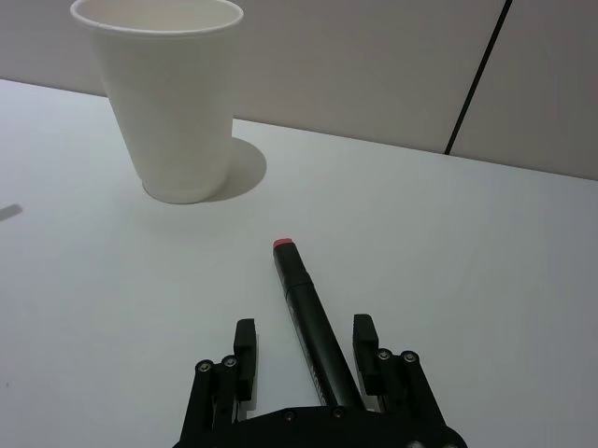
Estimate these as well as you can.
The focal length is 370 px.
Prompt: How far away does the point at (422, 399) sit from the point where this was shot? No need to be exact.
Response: about 13 centimeters

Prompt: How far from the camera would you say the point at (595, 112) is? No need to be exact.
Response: about 29 centimeters

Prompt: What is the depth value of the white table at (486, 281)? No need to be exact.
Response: about 24 centimeters

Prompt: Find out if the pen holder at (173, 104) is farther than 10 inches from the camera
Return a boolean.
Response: false

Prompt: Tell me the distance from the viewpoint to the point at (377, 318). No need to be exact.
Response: about 21 centimeters

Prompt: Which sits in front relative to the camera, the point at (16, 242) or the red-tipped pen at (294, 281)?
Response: the red-tipped pen at (294, 281)

